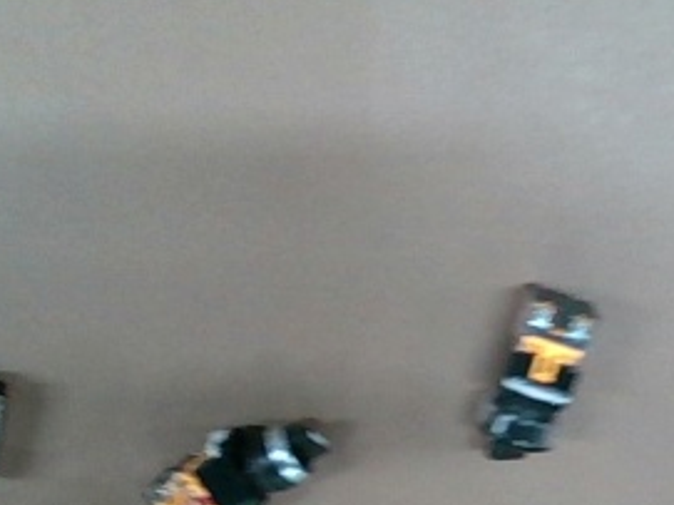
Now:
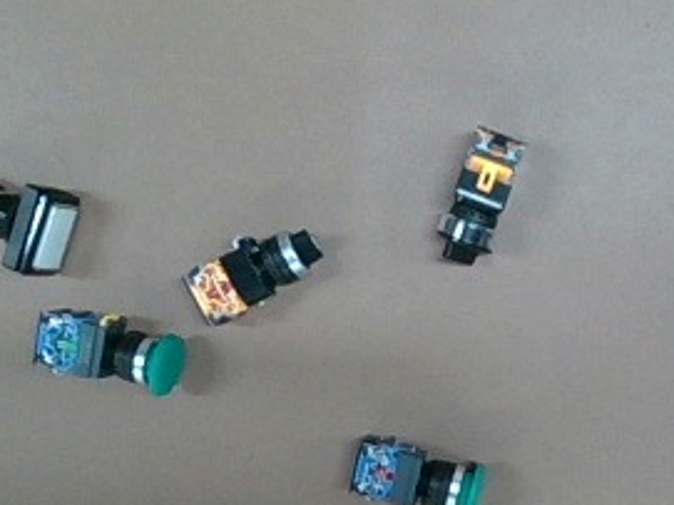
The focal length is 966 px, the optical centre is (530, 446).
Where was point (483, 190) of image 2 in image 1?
[538, 380]
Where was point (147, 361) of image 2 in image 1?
out of view
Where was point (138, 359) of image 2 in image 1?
out of view
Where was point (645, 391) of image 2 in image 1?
out of view
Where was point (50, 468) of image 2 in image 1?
out of view
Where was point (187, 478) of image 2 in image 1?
out of view
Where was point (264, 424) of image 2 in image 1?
out of view
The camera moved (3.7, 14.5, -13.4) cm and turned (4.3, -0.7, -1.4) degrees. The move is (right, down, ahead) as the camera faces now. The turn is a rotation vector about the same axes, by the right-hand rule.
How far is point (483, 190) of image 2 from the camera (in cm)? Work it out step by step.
In image 1: (538, 380)
Lens distortion: small
Without the rotation = (538, 380) rotated by (-4.3, 0.7, 1.4) degrees = (550, 453)
Disparity in y = 453 − 190 = 263 px
Pixels from centre = 453 − 446 = 7 px
Depth = (focal length × move down − pixels from centre × move ahead) ÷ disparity = (966 × 14.5 − 7 × (-13.4)) ÷ 263 = (14007 − (-93.8)) ÷ 263 = 14100.8 ÷ 263 = 53.6 cm
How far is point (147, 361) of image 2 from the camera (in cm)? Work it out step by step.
In image 1: out of view, so can't triangulate
Depth by eye ≈ 56.3 cm
